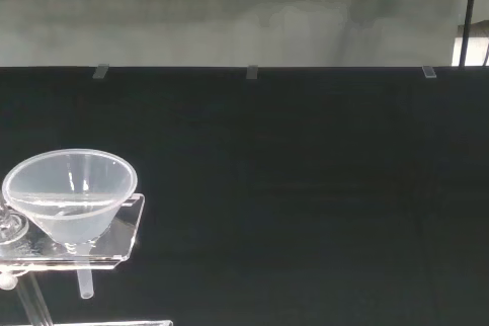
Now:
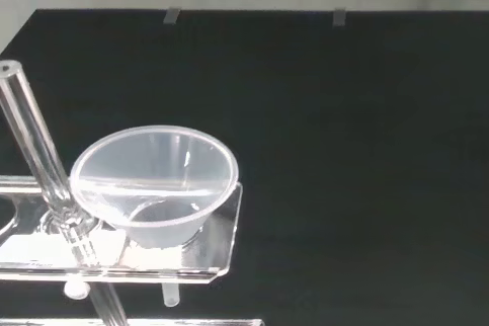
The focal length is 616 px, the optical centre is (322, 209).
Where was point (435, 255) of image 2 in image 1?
[322, 264]
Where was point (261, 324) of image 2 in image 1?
[170, 324]
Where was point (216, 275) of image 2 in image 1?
[119, 261]
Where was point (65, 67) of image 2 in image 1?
[1, 116]
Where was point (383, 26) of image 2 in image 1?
[289, 80]
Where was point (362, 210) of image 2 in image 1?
[263, 230]
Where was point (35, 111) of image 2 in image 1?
out of view
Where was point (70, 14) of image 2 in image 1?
[7, 71]
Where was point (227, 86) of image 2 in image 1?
[149, 131]
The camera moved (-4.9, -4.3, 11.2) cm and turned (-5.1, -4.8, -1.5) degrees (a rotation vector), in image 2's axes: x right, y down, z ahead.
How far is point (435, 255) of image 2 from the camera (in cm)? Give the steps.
Same point in image 1: (322, 264)
Lens distortion: small
Without the rotation = (322, 264) rotated by (5.1, 4.8, 1.5) degrees = (373, 210)
Disparity in x = 373 − 435 = -62 px
Pixels from centre = 373 − 322 = 51 px
Depth = (focal length × move right − pixels from centre × move ahead) ÷ disparity = (616 × (-4.9) − 51 × 11.2) ÷ (-62) = (-3018.4 − 571.2) ÷ (-62) = -3589.6 ÷ (-62) = 57.9 cm
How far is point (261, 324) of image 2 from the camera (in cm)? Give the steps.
Same point in image 1: (170, 324)
Lens distortion: small
Without the rotation = (170, 324) rotated by (5.1, 4.8, 1.5) degrees = (223, 263)
Disparity in y = 263 − 324 = -61 px
Pixels from centre = 263 − 209 = 54 px
Depth = (focal length × move down − pixels from centre × move ahead) ÷ disparity = (616 × (-4.3) − 54 × 11.2) ÷ (-61) = (-2648.8 − 604.8) ÷ (-61) = -3253.6 ÷ (-61) = 53.3 cm
